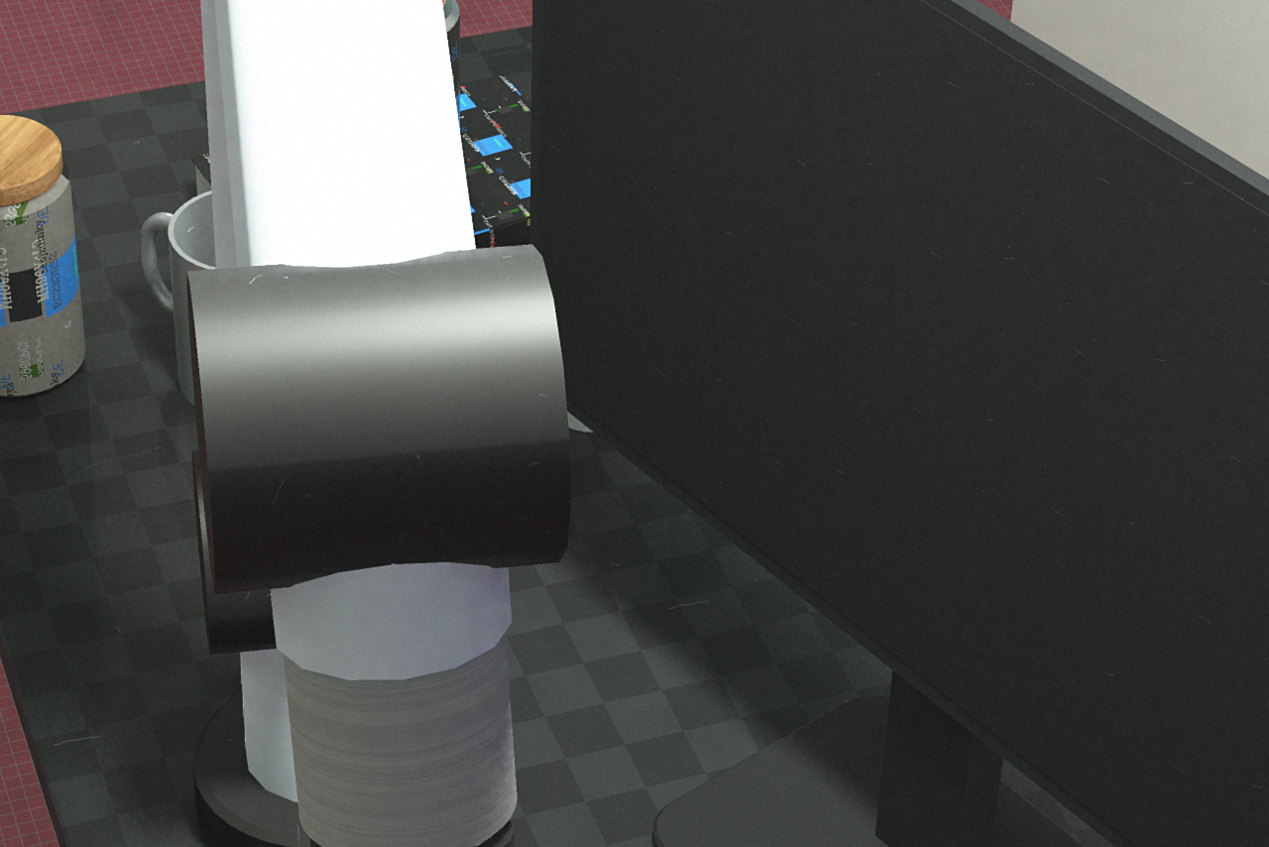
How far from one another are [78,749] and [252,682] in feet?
0.50

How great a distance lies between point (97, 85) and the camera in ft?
12.56

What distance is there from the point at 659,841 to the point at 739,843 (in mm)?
40

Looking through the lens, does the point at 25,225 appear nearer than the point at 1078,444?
No

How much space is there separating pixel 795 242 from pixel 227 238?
0.850ft

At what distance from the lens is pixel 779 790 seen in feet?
5.65

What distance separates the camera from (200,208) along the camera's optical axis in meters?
1.95

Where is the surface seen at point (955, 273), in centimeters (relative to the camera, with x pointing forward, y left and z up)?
(145.2, -13.8, 6.4)

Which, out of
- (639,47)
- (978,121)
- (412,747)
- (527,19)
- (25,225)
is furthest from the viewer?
(527,19)

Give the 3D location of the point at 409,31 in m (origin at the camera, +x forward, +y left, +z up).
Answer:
(1.072, 0.071, 0.124)

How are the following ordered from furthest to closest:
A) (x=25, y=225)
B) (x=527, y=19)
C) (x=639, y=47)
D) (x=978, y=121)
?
(x=527, y=19) → (x=25, y=225) → (x=639, y=47) → (x=978, y=121)

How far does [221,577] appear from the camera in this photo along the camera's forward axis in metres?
0.99

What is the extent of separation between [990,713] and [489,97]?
739 millimetres

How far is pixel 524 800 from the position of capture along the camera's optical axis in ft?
5.66

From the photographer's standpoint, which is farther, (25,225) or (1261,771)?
(25,225)

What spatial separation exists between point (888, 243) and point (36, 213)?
0.61m

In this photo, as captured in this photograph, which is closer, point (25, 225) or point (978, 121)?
point (978, 121)

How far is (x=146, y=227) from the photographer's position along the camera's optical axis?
196.6cm

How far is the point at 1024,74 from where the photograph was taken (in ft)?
4.48

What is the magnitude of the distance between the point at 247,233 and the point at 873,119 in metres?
0.48

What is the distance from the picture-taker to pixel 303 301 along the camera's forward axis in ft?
3.24

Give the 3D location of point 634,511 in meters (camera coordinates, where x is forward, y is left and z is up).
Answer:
(1.906, 0.000, -0.049)

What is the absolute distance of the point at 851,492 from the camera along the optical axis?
1580 millimetres
